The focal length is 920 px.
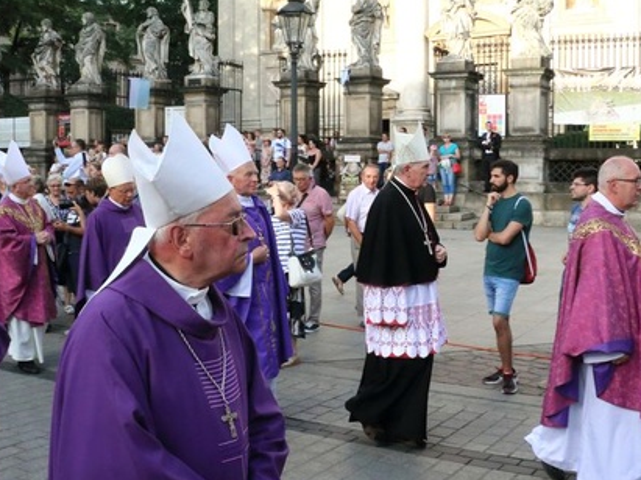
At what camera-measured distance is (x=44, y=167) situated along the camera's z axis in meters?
29.7

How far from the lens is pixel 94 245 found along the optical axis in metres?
7.89

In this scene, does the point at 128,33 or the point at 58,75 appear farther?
the point at 128,33

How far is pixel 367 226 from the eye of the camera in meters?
6.68

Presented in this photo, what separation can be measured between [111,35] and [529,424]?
3509cm

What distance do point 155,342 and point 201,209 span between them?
16.1 inches

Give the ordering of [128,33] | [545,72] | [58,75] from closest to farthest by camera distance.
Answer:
1. [545,72]
2. [58,75]
3. [128,33]

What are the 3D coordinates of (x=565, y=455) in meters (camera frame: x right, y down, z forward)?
(1.54, 1.36, 5.84)

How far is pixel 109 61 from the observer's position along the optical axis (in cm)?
4180

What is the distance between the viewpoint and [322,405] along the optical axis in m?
7.70

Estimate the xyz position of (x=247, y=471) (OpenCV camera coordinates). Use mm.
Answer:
(-221, 696, 2763)

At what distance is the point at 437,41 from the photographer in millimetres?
32267

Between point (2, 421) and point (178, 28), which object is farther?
point (178, 28)

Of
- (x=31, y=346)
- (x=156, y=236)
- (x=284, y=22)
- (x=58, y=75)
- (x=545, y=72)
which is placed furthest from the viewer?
(x=58, y=75)

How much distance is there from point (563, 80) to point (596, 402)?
60.6 ft

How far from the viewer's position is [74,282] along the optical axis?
39.2ft

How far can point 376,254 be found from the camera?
6647 millimetres

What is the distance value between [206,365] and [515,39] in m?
20.3

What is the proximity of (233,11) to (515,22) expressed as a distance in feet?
63.2

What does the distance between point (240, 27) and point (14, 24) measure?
9026mm

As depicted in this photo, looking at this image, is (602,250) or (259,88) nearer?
(602,250)

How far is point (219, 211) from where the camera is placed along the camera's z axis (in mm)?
2656

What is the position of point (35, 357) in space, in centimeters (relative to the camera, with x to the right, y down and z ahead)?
(-293, 121, 938)
